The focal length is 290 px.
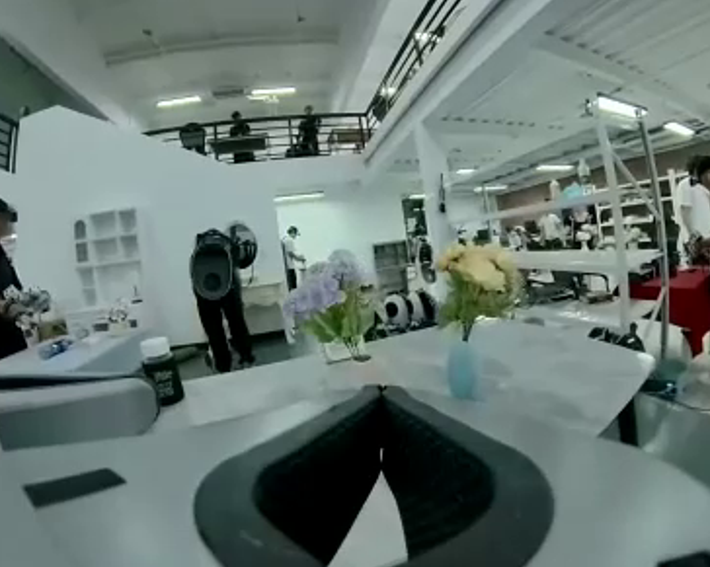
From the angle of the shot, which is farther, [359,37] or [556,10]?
[359,37]

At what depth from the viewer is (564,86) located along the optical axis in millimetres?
2435

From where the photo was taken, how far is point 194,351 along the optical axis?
11.446 ft

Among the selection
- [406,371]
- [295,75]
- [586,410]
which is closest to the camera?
[586,410]

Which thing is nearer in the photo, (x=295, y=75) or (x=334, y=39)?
(x=334, y=39)

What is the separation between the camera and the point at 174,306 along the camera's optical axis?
134.29 inches

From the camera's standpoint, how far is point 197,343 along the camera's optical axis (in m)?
3.545

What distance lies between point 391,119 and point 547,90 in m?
2.050

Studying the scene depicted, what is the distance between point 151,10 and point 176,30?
0.741 metres

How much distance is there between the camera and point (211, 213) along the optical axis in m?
3.506

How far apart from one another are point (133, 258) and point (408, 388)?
382.1 centimetres

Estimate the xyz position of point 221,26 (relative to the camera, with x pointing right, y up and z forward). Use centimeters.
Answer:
(-292.3, 517.1, 451.9)

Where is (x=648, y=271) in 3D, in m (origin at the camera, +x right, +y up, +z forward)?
(2.262, 0.019, 1.661)

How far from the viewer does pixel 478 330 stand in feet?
2.898

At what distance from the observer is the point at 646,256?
1.376 m

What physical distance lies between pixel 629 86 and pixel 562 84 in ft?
2.710

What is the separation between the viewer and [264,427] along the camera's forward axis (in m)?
0.502

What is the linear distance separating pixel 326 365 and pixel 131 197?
3.744 metres

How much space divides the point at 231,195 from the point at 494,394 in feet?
12.596

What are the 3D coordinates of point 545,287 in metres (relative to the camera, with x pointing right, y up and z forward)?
(1.615, -0.067, 2.228)

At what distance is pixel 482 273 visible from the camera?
1.501 feet

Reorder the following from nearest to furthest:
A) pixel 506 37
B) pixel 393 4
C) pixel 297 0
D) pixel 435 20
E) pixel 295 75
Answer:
pixel 506 37 < pixel 435 20 < pixel 393 4 < pixel 297 0 < pixel 295 75

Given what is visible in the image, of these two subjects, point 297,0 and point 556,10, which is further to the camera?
point 297,0
